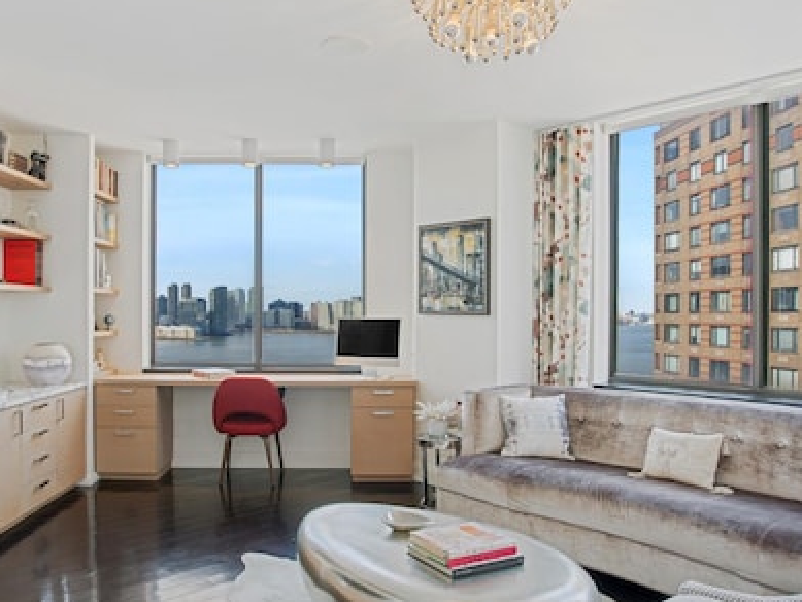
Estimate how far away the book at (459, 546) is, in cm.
232.2
